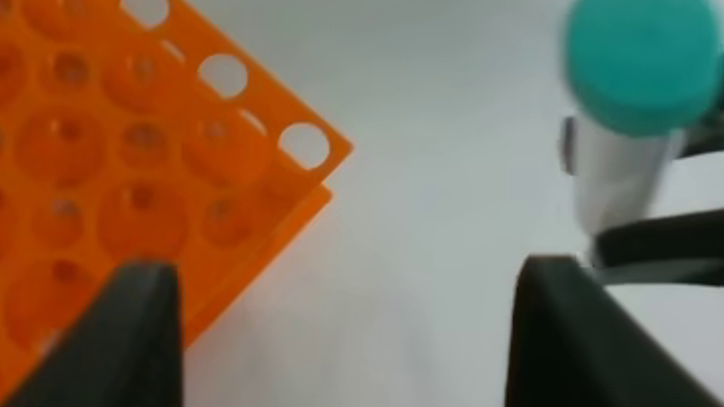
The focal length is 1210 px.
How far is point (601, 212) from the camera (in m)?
0.218
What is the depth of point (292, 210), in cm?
36.9
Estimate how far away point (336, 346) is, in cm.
40.1
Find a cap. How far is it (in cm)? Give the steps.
Pixel: (645, 52)
Endpoints: (566, 62), (723, 40)
Size in pixels = √((723 - 566)² + (62 - 40)²) = 159 px
Real size ≈ 1.9 cm
Distance = focal length · real size / size in pixels = 1210 · 1.9 / 159 = 14.5 cm
